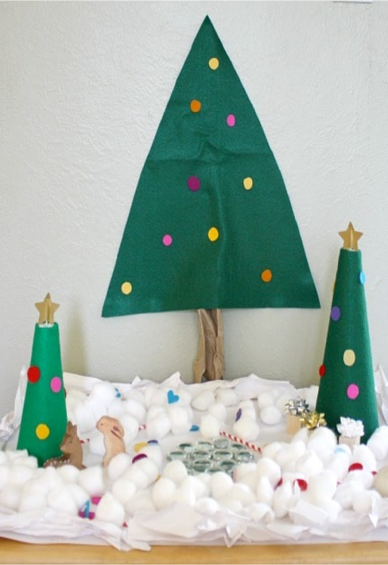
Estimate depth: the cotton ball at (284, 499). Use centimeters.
130.8 centimeters
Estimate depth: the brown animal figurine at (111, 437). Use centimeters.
141.6 centimeters
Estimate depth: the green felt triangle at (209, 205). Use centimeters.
164.5 centimeters
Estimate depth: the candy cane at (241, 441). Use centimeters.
149.3 centimeters
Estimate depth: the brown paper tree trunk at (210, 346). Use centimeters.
167.1 centimeters
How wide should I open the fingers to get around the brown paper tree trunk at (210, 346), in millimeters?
38 millimeters
